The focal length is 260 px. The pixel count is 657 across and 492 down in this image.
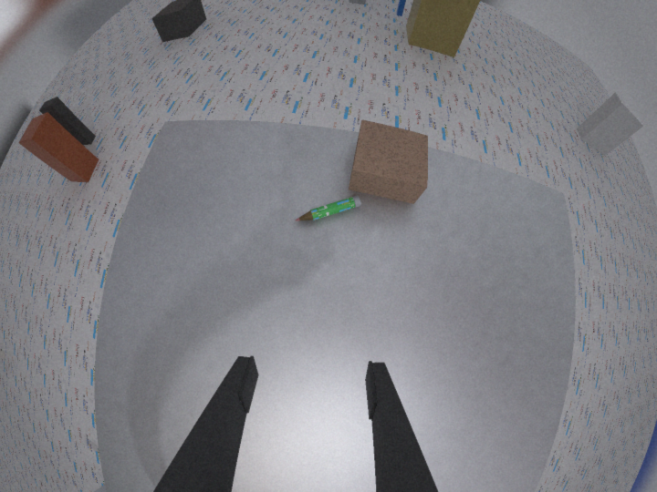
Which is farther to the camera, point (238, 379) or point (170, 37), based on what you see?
point (170, 37)

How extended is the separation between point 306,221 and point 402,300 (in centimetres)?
19.2

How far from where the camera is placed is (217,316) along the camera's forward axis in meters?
0.360

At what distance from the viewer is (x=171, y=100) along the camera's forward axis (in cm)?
136.4

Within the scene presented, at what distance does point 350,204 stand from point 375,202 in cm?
4.7

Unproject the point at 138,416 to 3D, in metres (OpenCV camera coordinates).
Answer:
(-0.338, 0.304, 0.301)

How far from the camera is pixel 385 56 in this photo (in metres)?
1.522

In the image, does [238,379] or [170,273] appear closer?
[238,379]

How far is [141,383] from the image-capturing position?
320 mm

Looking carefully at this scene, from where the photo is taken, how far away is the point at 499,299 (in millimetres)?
379

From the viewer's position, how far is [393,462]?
0.070 m

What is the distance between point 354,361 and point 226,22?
281.6cm

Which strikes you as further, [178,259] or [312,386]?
[178,259]

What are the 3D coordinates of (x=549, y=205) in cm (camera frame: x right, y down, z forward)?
(50.6, -9.3, 43.7)

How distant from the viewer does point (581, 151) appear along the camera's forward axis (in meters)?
1.439

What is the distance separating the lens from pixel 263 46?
1.521 metres

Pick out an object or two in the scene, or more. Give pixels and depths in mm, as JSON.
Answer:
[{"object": "marker", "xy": [331, 209], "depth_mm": 392}, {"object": "box", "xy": [390, 162], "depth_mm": 364}]

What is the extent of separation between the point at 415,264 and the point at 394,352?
0.456 ft
